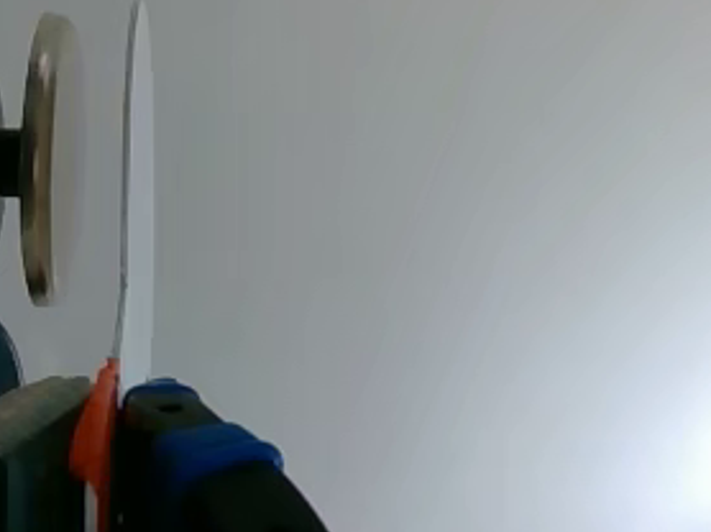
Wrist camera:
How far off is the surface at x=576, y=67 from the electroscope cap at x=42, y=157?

The distance is about 1.18 metres.

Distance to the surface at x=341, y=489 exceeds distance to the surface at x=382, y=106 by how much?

0.56 metres, approximately.

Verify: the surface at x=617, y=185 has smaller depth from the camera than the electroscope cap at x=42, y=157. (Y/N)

N.

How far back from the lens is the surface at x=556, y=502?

The camera is 1.92 metres from the surface at x=556, y=502.

